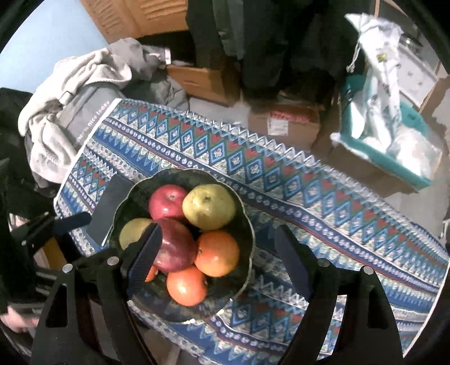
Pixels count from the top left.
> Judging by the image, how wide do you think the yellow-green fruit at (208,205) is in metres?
0.063
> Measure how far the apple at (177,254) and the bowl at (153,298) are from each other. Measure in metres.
0.150
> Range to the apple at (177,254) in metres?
0.184
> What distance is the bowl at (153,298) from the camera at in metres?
0.240
